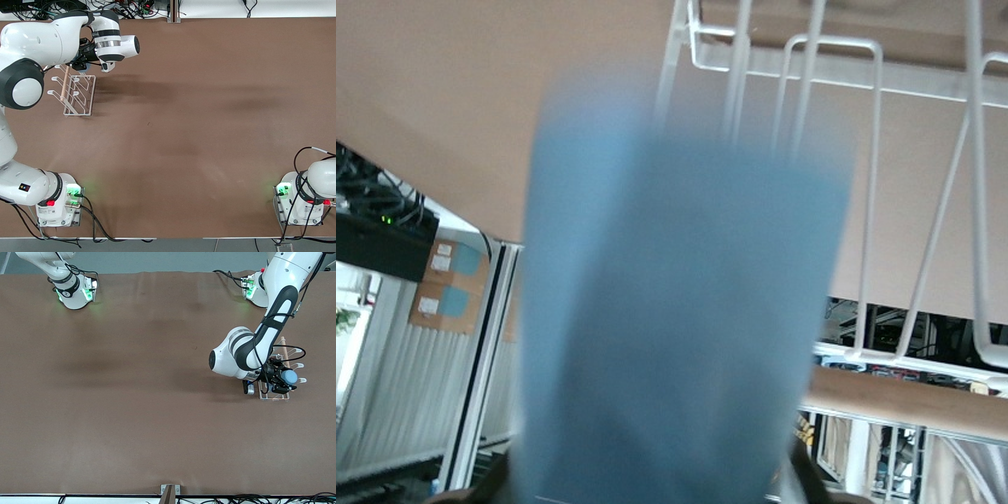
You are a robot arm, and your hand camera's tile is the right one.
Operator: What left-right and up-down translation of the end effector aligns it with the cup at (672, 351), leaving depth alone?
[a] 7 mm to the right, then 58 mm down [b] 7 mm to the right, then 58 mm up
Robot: [b]
